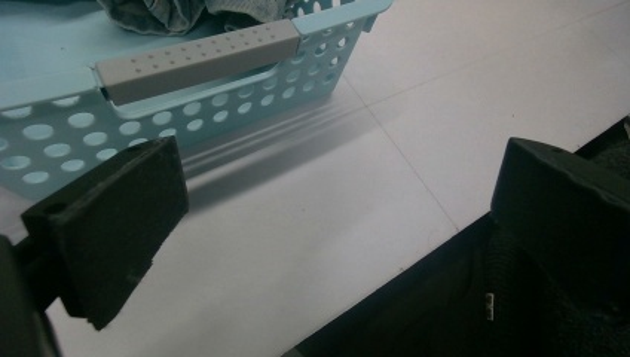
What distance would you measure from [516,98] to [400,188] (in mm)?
153

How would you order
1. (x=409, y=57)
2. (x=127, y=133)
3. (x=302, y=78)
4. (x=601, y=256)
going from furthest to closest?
(x=409, y=57), (x=302, y=78), (x=127, y=133), (x=601, y=256)

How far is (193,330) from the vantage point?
153 millimetres

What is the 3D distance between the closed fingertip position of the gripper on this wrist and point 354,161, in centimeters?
10.9

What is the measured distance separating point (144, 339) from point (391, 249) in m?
0.136

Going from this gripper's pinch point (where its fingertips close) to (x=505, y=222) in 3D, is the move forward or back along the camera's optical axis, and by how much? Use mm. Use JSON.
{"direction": "back", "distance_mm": 22}

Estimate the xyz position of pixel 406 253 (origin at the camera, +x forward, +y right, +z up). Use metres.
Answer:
(0.193, 0.055, -0.045)

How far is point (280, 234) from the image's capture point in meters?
0.182

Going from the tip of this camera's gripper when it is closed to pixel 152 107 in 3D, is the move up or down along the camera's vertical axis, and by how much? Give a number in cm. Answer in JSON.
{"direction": "up", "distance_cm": 2.8}

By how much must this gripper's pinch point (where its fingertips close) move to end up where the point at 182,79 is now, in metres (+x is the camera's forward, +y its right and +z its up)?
(0.016, -0.056, 0.033)

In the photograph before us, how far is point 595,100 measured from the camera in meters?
0.299

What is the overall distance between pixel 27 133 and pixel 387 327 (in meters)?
0.224

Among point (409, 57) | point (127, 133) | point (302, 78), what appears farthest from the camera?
point (409, 57)

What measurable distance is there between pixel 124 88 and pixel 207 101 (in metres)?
0.053

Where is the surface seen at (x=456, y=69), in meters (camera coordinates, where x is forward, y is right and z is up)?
(0.277, 0.122, 0.095)

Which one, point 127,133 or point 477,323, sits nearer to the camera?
point 127,133

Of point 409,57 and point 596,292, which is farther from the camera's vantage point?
point 409,57

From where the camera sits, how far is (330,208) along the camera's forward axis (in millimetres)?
196

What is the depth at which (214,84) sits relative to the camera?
21.6 cm

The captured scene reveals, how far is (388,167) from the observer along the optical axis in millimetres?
218

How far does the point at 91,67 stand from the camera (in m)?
0.110

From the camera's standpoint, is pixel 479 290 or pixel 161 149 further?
pixel 479 290

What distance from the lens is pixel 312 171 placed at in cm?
20.5

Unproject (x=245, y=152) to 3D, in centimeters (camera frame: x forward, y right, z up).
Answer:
(20.1, -4.3, 1.6)

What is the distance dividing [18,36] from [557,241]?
0.291 meters

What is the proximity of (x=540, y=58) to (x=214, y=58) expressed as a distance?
0.325m

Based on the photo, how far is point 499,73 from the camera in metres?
0.286
